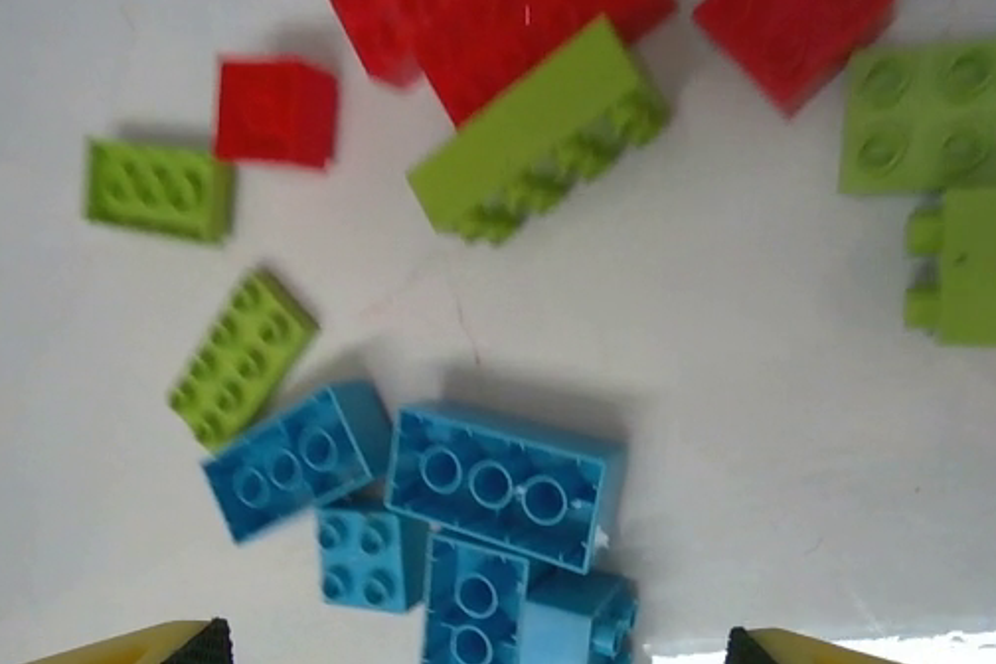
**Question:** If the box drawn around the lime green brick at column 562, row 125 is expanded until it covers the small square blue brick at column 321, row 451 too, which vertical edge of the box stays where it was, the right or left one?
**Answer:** Right

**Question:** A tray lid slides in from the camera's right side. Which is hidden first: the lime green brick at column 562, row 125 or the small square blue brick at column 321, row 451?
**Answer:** The lime green brick

